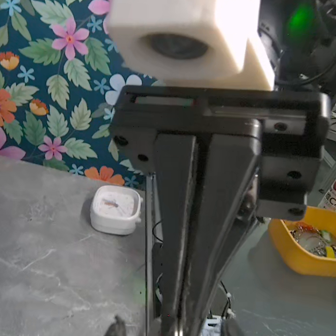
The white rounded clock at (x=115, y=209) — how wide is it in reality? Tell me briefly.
Side to side, the width of the white rounded clock at (x=115, y=209) is about 9.3 cm.
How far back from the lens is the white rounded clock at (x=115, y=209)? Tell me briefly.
The white rounded clock at (x=115, y=209) lies at roughly 60.8 cm from the camera.
